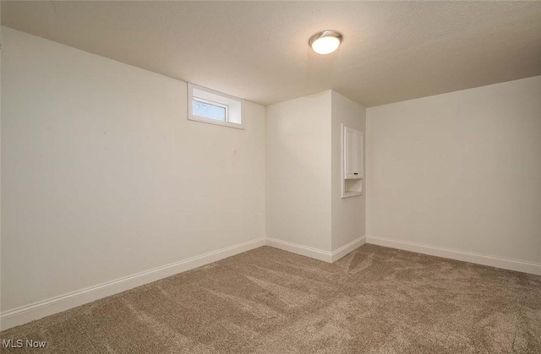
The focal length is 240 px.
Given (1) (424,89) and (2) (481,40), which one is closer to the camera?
(2) (481,40)

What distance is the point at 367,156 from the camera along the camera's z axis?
4.24m

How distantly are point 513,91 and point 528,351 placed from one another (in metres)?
2.94

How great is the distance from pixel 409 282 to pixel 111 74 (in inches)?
151

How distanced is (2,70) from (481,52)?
4.16m

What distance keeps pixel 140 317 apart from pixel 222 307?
26.7 inches

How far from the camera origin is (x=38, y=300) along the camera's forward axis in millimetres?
2027

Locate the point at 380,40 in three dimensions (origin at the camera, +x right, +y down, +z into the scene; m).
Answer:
(0.96, -1.19, 2.09)

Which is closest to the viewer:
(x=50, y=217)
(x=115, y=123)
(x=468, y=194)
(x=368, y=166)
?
(x=50, y=217)

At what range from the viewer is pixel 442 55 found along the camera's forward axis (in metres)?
2.35

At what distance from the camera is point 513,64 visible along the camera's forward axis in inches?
101

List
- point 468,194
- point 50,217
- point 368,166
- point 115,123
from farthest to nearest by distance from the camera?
point 368,166 > point 468,194 > point 115,123 > point 50,217

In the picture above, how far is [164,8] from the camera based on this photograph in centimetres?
169

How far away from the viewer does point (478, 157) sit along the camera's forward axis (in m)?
3.24

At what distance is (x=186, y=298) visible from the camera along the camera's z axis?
7.65ft

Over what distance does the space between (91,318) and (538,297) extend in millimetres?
4071

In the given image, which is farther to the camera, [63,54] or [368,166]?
[368,166]

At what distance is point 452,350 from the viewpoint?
5.28 ft

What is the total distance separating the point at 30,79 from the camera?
2.01 meters

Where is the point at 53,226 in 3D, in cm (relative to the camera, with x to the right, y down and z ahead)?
(-190, 43, 211)

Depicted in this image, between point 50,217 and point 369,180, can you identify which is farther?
point 369,180

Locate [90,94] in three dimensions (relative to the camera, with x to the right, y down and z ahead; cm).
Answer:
(-173, -80, 231)

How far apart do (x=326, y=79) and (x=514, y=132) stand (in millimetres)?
2436
